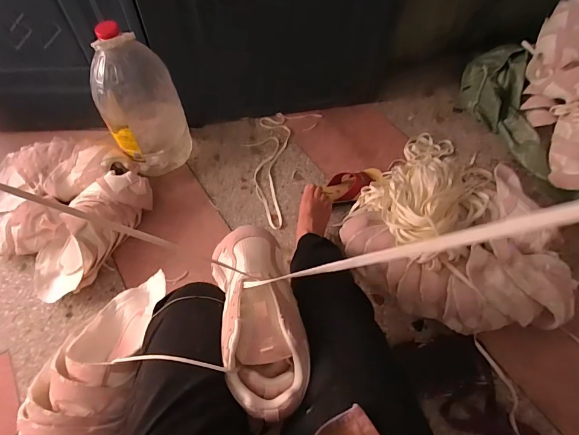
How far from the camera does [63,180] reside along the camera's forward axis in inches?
34.75

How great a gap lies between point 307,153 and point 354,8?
1.328 ft

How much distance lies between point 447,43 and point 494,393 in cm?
95.3

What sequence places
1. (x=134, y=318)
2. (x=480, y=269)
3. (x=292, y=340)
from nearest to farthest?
(x=292, y=340), (x=134, y=318), (x=480, y=269)

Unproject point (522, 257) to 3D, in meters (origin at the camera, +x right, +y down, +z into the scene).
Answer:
(0.480, 0.084, 0.817)

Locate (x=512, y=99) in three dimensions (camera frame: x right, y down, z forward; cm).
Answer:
(63.7, -34.3, 112.6)

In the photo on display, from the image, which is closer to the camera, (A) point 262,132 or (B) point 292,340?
(B) point 292,340

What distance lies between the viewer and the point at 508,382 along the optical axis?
0.81 meters

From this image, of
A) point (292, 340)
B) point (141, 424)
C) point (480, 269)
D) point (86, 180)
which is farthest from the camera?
point (86, 180)

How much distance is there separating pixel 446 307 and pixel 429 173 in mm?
319

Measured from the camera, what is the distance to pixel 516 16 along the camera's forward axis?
1.19m

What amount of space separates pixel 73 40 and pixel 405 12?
858 millimetres

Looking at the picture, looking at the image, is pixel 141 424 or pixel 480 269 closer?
pixel 141 424

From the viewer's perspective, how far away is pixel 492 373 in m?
0.81

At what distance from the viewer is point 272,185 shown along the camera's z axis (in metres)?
1.04

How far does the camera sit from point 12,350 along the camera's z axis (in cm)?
76.3

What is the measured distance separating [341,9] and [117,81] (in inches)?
24.74

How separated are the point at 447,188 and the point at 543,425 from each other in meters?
0.51

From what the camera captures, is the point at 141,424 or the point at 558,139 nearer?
the point at 141,424

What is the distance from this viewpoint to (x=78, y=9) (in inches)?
30.50

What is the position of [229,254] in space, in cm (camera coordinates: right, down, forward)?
(-8.8, 5.2, 50.6)

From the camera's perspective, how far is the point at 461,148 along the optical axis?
1133 millimetres

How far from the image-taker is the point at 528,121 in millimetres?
1095
